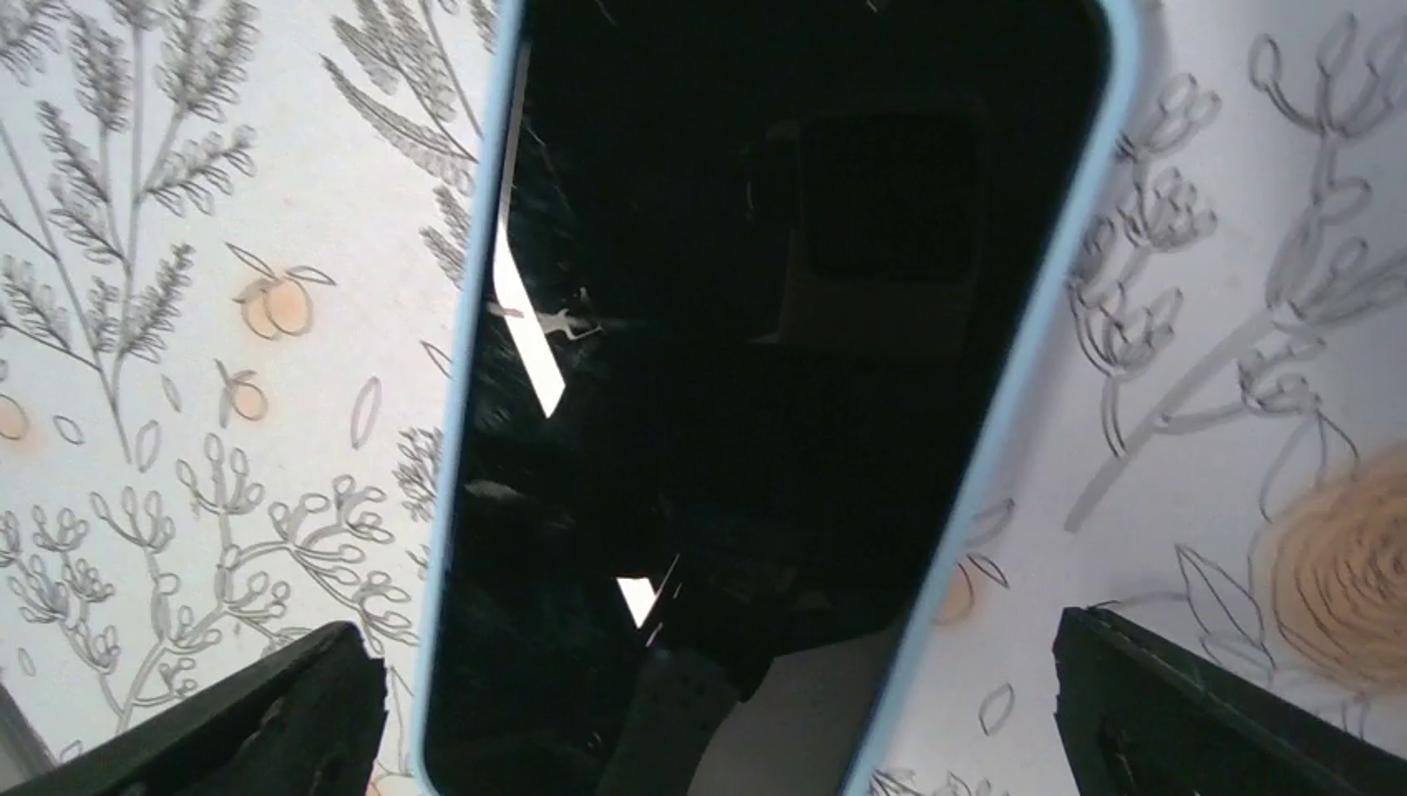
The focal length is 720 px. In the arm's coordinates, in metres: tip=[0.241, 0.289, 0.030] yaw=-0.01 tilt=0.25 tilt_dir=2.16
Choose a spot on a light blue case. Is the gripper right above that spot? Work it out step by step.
Light blue case: at (906, 655)
Where the gripper would land: (742, 578)
Error right in the image ~ 0.026 m
Error up in the image ~ -0.013 m
Image right, in the arm's axes = (cos(yaw), sin(yaw)) = (cos(-0.01), sin(-0.01)) = (1.000, -0.010)
Image up, in the arm's axes = (-sin(yaw), cos(yaw)) = (0.010, 1.000)
Move = error right * image right + error up * image up = 0.026 * (1.000, -0.010) + (-0.013) * (0.010, 1.000) = (0.026, -0.013) m
Goal = tip + move = (0.241, 0.289) + (0.026, -0.013) = (0.267, 0.276) m
Length of the move = sqrt(0.026**2 + (-0.013)**2) = 0.029 m
Lined up (within 0.02 m)? 0.029 >= 0.02, so no
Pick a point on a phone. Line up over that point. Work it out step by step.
Phone: at (788, 178)
Where the gripper would land: (742, 578)
Error right in the image ~ 0.006 m
Error up in the image ~ 0.062 m
Image right, in the arm's axes = (cos(yaw), sin(yaw)) = (cos(-0.01), sin(-0.01)) = (1.000, -0.010)
Image up, in the arm's axes = (-sin(yaw), cos(yaw)) = (0.010, 1.000)
Move = error right * image right + error up * image up = 0.006 * (1.000, -0.010) + 0.062 * (0.010, 1.000) = (0.007, 0.062) m
Goal = tip + move = (0.241, 0.289) + (0.007, 0.062) = (0.248, 0.351) m
Length of the move = sqrt(0.007**2 + 0.062**2) = 0.062 m
Lined up already (within 0.02 m)? 0.062 >= 0.02, so no
